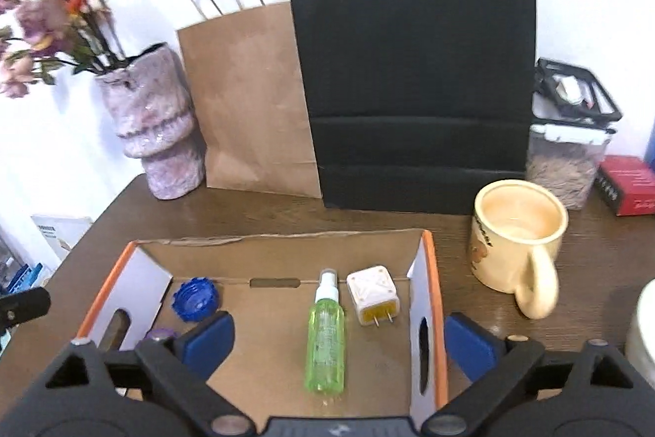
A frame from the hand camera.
**Distance between the blue lid at <195, 300> and the translucent green bottle at <324, 374> please
Give it in centimeters. Format: JSON**
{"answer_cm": 17.2}

**How wide should I open the fingers to get around the translucent green bottle, in centimeters? Format: JSON**
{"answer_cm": 3.1}

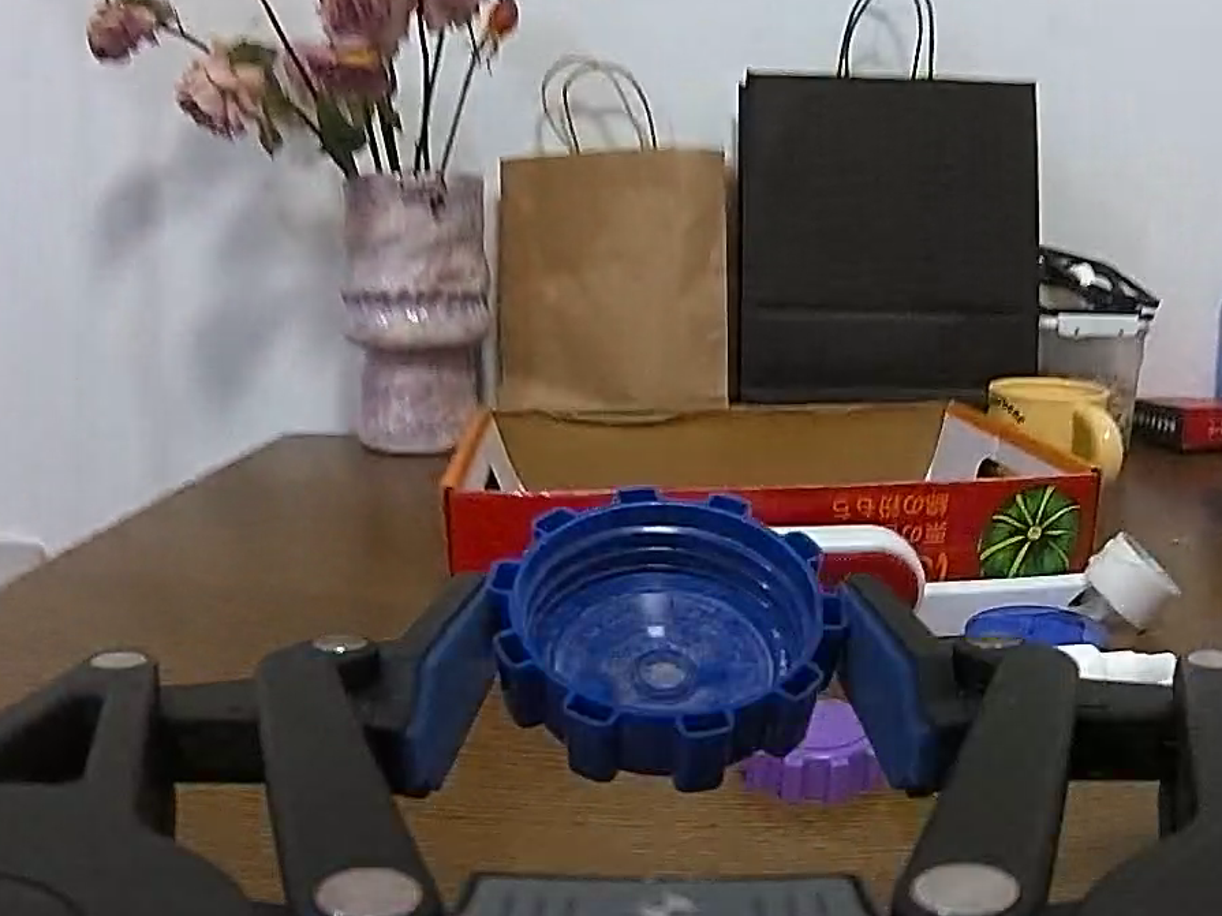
**Distance between the blue cap at <672, 640> and the black bag at <884, 197> please
Give it in centimeters. Format: JSON**
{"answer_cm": 72.1}

**How wide should I open the fingers to get around the blue cap at <672, 640>, in centimeters? Format: JSON**
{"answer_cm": 4.7}

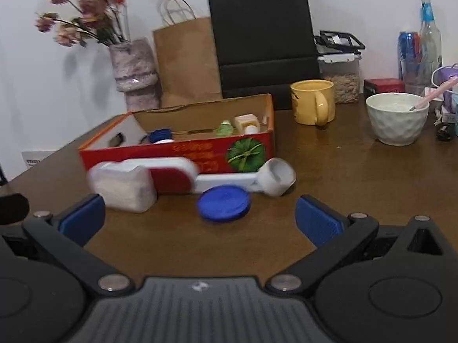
**Distance between the yellow mug at <313, 97> and the white bowl at <396, 125> please
Give it in centimeters. Format: JSON**
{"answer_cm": 19.2}

